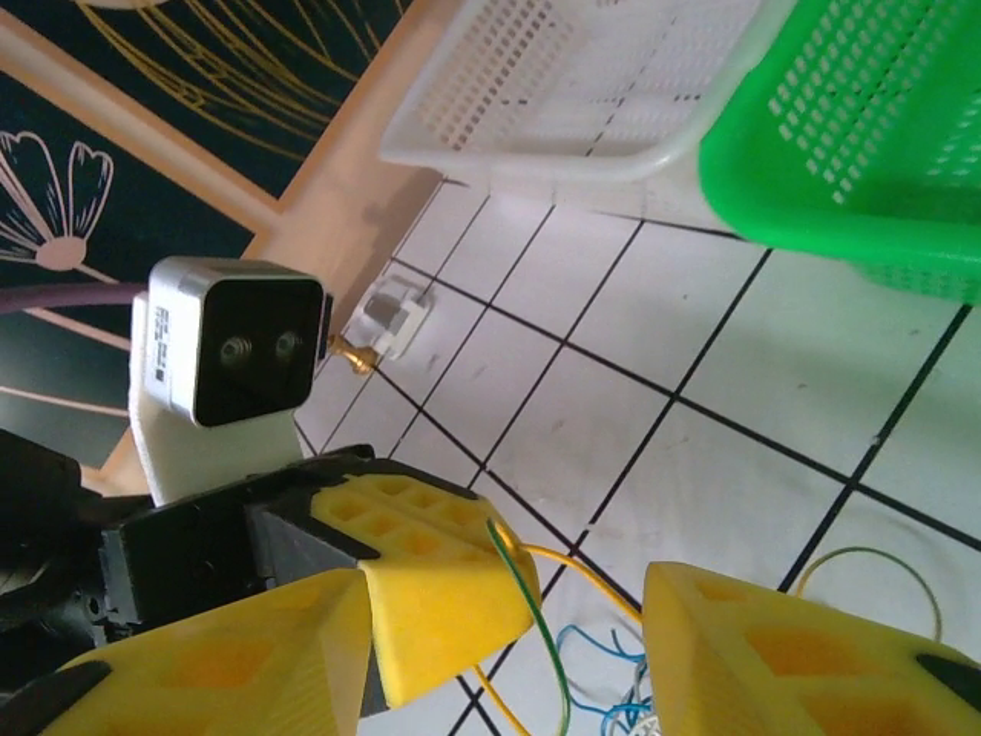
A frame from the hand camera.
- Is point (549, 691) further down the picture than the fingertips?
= yes
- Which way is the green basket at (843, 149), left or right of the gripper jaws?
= right
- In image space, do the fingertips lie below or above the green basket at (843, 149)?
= below
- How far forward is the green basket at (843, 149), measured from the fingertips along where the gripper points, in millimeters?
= 237
